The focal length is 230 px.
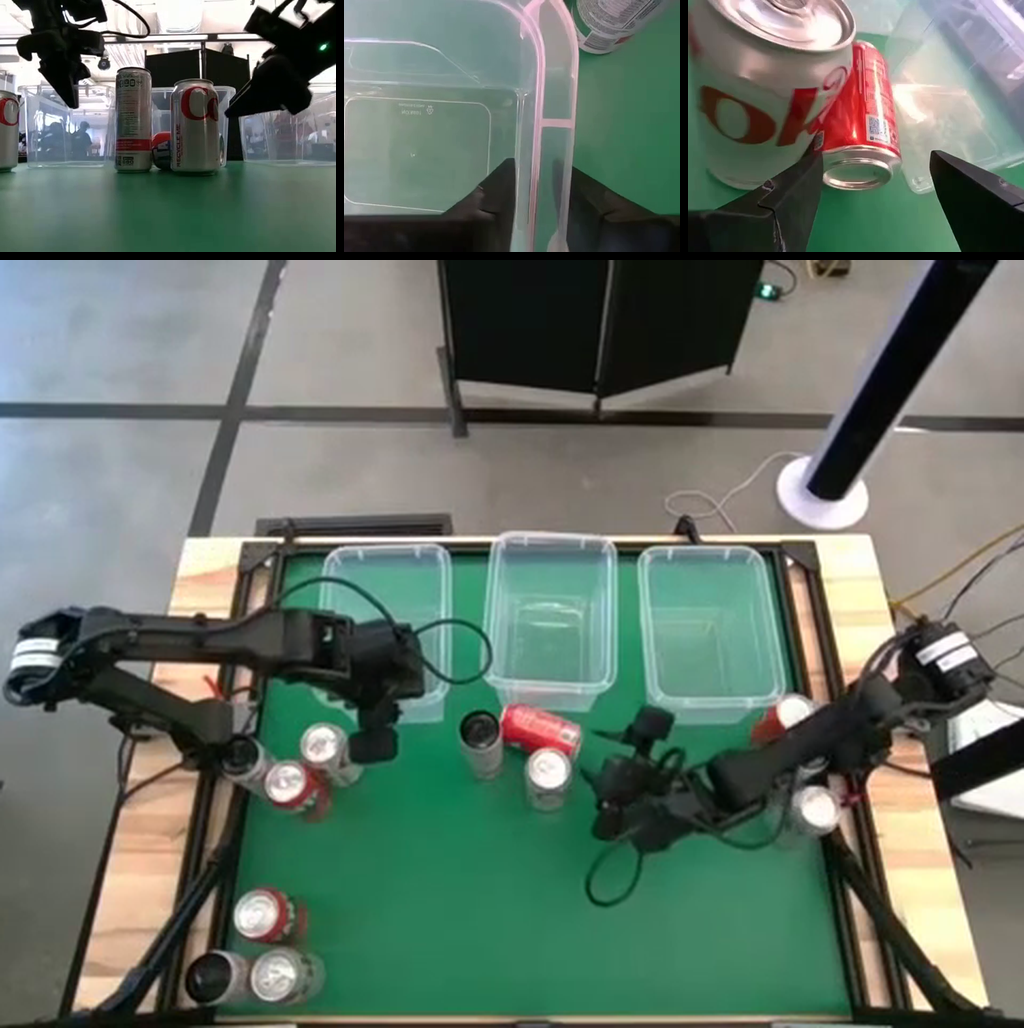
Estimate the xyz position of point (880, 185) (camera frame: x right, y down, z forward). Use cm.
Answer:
(1.8, 4.3, 16.5)

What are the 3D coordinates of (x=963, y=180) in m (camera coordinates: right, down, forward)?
(0.040, 0.020, 0.083)

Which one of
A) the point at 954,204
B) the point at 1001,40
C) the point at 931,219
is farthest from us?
the point at 931,219

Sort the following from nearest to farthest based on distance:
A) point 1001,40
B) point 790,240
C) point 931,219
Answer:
point 790,240, point 1001,40, point 931,219

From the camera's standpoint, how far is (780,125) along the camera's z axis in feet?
0.312

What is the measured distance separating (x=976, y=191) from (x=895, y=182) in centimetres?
13.9

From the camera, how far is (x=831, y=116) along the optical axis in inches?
5.86

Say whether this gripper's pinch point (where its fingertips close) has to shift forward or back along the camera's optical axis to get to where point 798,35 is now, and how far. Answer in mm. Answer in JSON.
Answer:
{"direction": "back", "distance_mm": 36}

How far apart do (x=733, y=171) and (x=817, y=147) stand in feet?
0.160

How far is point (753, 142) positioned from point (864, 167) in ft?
0.225

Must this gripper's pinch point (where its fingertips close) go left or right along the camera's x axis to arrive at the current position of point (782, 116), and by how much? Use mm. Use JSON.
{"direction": "left", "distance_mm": 42}

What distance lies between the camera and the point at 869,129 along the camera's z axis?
143 mm

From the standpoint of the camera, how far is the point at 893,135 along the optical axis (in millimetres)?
155

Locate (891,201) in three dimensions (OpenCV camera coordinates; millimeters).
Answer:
(32, 67, 199)

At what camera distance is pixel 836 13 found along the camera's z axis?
0.093 metres

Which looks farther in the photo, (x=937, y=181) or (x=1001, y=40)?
(x=1001, y=40)

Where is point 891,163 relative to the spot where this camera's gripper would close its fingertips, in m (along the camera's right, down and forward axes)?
(0.011, 0.006, 0.039)

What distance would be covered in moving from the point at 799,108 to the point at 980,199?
0.236ft

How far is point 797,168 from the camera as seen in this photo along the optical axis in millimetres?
86

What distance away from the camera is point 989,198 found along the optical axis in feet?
0.226

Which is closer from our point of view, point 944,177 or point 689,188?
point 944,177

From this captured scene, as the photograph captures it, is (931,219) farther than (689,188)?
Yes

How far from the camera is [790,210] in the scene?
68mm

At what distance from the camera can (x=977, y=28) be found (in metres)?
0.145

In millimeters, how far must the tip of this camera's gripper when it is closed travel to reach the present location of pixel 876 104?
60

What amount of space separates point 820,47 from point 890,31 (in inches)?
12.12

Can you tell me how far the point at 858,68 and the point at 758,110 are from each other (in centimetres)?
10.8
